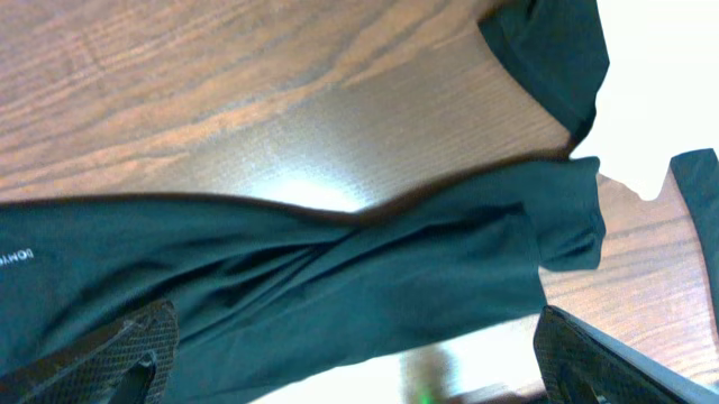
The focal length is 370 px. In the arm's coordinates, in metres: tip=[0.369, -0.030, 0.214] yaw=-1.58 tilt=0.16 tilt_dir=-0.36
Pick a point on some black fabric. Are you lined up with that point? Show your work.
Black fabric: pixel (306, 293)
Going straight down, the gripper lands at: (342, 169)
Gap right in the picture ≈ -0.035 m
Gap up in the picture ≈ -0.111 m
Picture right, in the arm's axes = (cos(yaw), sin(yaw)) = (cos(-1.58), sin(-1.58)) = (-0.009, -1.000)
Picture up, in the arm's axes = (-sin(yaw), cos(yaw)) = (1.000, -0.009)
Move = gap right × picture right + gap up × picture up = -0.035 × (-0.009, -1.000) + (-0.111) × (1.000, -0.009) = (-0.111, 0.036) m
Goal = tip + move = (0.369, -0.030) + (-0.111, 0.036) = (0.258, 0.006) m
Distance to move = √((-0.111)² + 0.036²) = 0.117 m
Lined up (within 0.02 m)? 0.117 ≥ 0.02, so no
